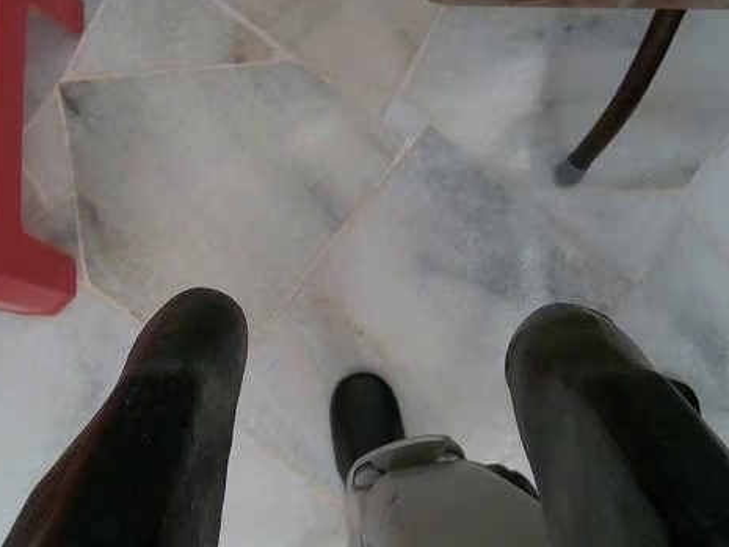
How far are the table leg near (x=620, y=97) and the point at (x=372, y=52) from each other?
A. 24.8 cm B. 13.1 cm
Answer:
A
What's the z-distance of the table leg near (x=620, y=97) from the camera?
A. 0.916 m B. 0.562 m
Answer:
B
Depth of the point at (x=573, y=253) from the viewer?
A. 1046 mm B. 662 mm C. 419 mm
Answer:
B
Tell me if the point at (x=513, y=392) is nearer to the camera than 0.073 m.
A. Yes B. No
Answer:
B
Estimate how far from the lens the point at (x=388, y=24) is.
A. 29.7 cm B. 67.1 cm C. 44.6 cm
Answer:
B
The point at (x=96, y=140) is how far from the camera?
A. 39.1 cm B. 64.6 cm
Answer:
B
